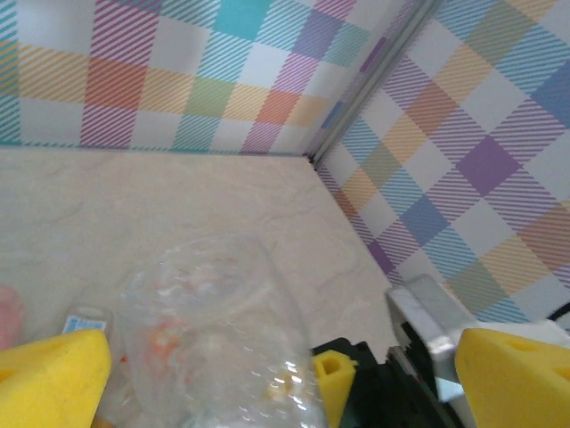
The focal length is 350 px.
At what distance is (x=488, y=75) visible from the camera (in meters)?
0.667

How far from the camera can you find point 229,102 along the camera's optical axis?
725mm

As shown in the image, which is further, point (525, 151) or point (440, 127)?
point (440, 127)

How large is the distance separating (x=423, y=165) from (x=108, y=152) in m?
0.657

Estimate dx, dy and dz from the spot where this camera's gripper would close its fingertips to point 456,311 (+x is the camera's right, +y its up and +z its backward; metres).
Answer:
(0.074, -0.006, -0.054)

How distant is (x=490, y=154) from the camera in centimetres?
67.7

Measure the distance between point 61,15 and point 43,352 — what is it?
554 millimetres

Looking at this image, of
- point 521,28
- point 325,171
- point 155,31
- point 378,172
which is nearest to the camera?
point 155,31

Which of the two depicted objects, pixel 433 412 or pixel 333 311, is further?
pixel 333 311

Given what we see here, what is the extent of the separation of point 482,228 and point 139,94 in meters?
0.703

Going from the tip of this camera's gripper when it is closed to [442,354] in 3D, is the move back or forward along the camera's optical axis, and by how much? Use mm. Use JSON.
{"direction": "forward", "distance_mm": 43}

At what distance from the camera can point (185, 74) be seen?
0.626 metres

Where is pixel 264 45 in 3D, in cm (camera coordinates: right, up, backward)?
(-3.0, 31.8, -65.4)

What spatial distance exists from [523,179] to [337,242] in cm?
37.6

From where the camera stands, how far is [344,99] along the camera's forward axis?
2.907 feet

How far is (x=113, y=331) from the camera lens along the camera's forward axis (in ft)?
1.465

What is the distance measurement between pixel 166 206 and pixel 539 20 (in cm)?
72.8

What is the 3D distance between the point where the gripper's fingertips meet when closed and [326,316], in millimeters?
572

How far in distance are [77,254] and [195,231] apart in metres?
0.191

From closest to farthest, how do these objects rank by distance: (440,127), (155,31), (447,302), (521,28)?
(447,302)
(155,31)
(521,28)
(440,127)

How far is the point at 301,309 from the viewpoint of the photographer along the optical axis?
622mm

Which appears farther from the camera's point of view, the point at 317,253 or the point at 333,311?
the point at 317,253

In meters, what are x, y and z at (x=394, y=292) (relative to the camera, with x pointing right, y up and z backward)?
(0.054, -0.037, -0.165)

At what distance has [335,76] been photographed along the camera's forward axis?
2.643ft

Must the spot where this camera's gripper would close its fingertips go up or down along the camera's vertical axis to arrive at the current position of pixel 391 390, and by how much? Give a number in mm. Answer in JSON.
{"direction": "down", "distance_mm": 66}

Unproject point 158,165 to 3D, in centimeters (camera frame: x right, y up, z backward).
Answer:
(-23.8, 9.7, -68.2)

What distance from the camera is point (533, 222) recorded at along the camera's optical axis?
62.9 centimetres
